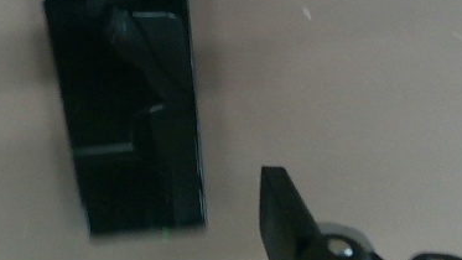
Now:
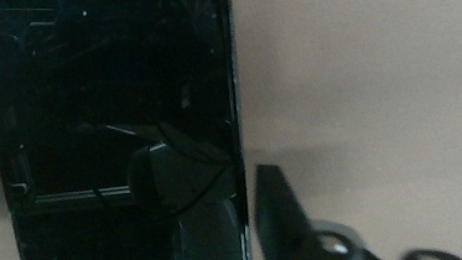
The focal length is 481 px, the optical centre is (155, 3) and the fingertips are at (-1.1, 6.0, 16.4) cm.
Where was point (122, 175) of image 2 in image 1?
[126, 132]
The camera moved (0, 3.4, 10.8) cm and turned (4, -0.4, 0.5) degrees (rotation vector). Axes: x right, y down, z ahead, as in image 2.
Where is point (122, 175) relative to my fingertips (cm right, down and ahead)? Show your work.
Match in image 1: (126, 132)
Lens distortion: small
Corrected for the turn = (126, 132) rotated by (-4, 0.4, -0.5) degrees = (130, 169)
Shift in x = 130 - 122 = 8 px, too small to triangulate
Depth ~ 13.6 cm
Right of the camera = (x - centre x) * depth / focal length = (122 - 155) * 13.6 / 481 = -0.9 cm
Down from the camera = (y - centre y) * depth / focal length = (175 - 3) * 13.6 / 481 = 4.9 cm
Offset = (right, down, depth) - fingertips = (-0.9, 4.9, 13.6) - (-1.1, 6.0, 16.4) = (0.2, -1.1, -2.8) cm
Between the fingers? maybe
